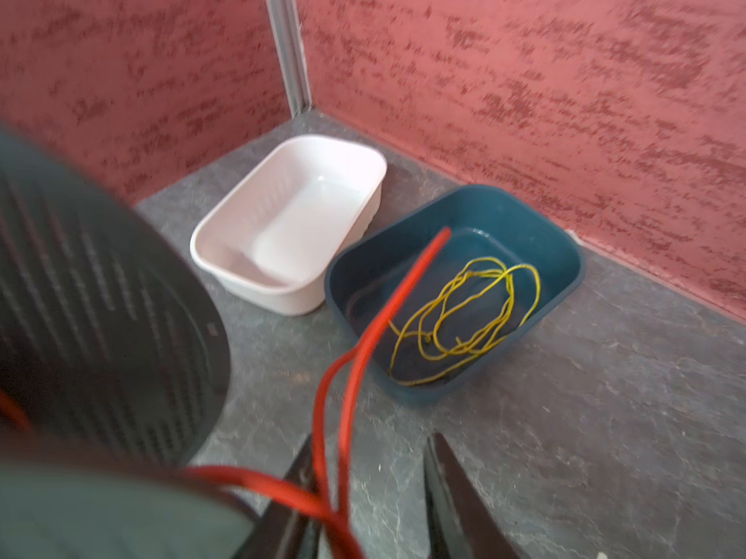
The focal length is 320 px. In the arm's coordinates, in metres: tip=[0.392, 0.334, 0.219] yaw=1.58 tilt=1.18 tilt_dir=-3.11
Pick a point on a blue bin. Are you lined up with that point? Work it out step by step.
Blue bin: at (494, 224)
Where the gripper would land if lowered vertically: (381, 517)
Error right in the image ≈ 0.150 m
Error up in the image ≈ 0.271 m
Image right, in the arm's axes = (cos(yaw), sin(yaw)) = (cos(1.58), sin(1.58)) = (-0.009, 1.000)
Image up, in the arm's axes = (-sin(yaw), cos(yaw)) = (-1.000, -0.009)
Move = error right * image right + error up * image up = 0.150 * (-0.009, 1.000) + 0.271 * (-1.000, -0.009) = (-0.272, 0.148) m
Goal = tip + move = (0.392, 0.334) + (-0.272, 0.148) = (0.120, 0.482) m
Length of the move = sqrt((-0.272)^2 + 0.148^2) = 0.310 m
Lined up (within 0.02 m)? 0.310 >= 0.02, so no
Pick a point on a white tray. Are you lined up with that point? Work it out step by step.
White tray: at (302, 206)
Where the gripper would land if lowered vertically: (381, 517)
Error right in the image ≈ -0.105 m
Error up in the image ≈ 0.348 m
Image right, in the arm's axes = (cos(yaw), sin(yaw)) = (cos(1.58), sin(1.58)) = (-0.009, 1.000)
Image up, in the arm's axes = (-sin(yaw), cos(yaw)) = (-1.000, -0.009)
Move = error right * image right + error up * image up = -0.105 * (-0.009, 1.000) + 0.348 * (-1.000, -0.009) = (-0.347, -0.108) m
Goal = tip + move = (0.392, 0.334) + (-0.347, -0.108) = (0.045, 0.226) m
Length of the move = sqrt((-0.347)^2 + (-0.108)^2) = 0.363 m
Lined up (within 0.02 m)? 0.363 >= 0.02, so no
